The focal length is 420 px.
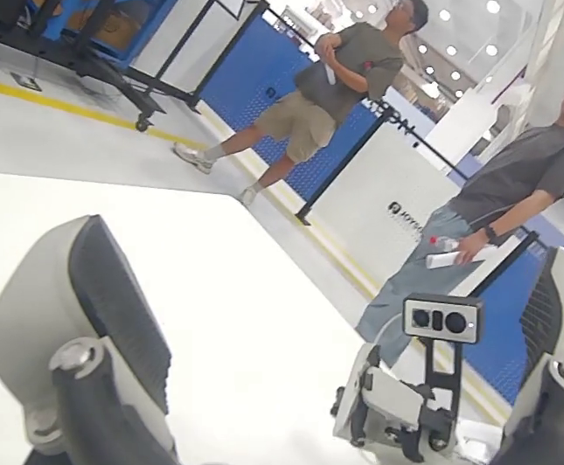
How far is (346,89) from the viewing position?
2.510 meters

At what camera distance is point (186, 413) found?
372mm

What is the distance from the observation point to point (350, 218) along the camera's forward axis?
3382 millimetres

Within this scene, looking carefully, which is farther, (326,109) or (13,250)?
(326,109)

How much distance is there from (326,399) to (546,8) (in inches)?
195.14

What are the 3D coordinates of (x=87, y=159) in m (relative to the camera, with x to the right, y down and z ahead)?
(-0.896, -0.338, 2.054)

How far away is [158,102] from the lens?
3.425 meters

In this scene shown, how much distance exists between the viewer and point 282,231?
3.051 meters

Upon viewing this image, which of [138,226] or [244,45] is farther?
[244,45]

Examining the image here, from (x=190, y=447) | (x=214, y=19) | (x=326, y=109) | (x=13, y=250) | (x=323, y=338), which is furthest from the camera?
(x=214, y=19)

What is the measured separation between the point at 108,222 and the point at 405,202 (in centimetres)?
292.0

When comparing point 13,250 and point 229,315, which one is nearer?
point 13,250

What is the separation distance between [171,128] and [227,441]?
9.928ft

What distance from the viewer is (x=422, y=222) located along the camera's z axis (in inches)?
123.49

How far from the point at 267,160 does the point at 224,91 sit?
2.402ft

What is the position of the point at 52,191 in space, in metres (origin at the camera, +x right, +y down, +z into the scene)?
(-0.246, -0.044, 0.482)

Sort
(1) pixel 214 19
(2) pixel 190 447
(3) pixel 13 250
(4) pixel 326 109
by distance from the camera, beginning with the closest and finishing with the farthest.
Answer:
(2) pixel 190 447, (3) pixel 13 250, (4) pixel 326 109, (1) pixel 214 19

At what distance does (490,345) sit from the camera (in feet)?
9.946

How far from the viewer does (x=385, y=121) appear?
3200 mm

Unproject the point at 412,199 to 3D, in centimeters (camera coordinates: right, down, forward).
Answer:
(101.0, -25.6, 315.8)

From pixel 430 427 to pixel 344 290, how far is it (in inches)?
104.71

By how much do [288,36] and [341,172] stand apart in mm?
1228

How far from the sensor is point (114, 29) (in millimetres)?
2993
